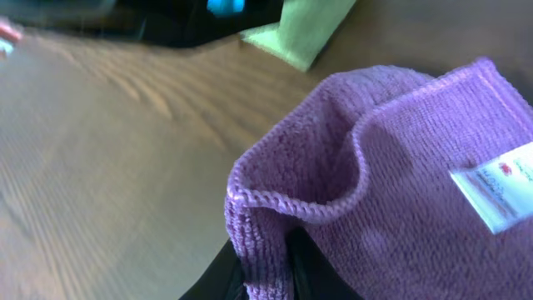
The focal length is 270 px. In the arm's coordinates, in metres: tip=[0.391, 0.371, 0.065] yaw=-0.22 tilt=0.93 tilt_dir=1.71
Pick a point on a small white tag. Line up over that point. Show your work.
Small white tag: pixel (495, 184)
Going straight down, the gripper lands at: (317, 256)
Gap right in the picture ≈ 0.089 m
Gap up in the picture ≈ 0.029 m
Picture right, in the arm's axes = (cos(yaw), sin(yaw)) = (cos(-0.22), sin(-0.22)) = (0.976, -0.218)
Picture up, in the arm's axes = (-sin(yaw), cos(yaw)) = (0.218, 0.976)
Move = gap right × picture right + gap up × picture up = 0.089 × (0.976, -0.218) + 0.029 × (0.218, 0.976) = (0.093, 0.009) m
Goal = tip + move = (0.391, 0.371) + (0.093, 0.009) = (0.484, 0.380) m
Distance to move = √(0.093² + 0.009²) = 0.093 m
Already lined up (within 0.02 m)? 0.093 ≥ 0.02, so no
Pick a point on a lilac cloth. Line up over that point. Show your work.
Lilac cloth: pixel (365, 144)
Going straight down, the gripper lands at: (317, 256)
Gap right in the picture ≈ 0.036 m
Gap up in the picture ≈ 0.053 m
Picture right, in the arm's axes = (cos(yaw), sin(yaw)) = (cos(-0.22), sin(-0.22)) = (0.976, -0.218)
Picture up, in the arm's axes = (-sin(yaw), cos(yaw)) = (0.218, 0.976)
Move = gap right × picture right + gap up × picture up = 0.036 × (0.976, -0.218) + 0.053 × (0.218, 0.976) = (0.047, 0.044) m
Goal = tip + move = (0.391, 0.371) + (0.047, 0.044) = (0.438, 0.415) m
Distance to move = √(0.047² + 0.044²) = 0.064 m
Already lined up (within 0.02 m)? 0.064 ≥ 0.02, so no
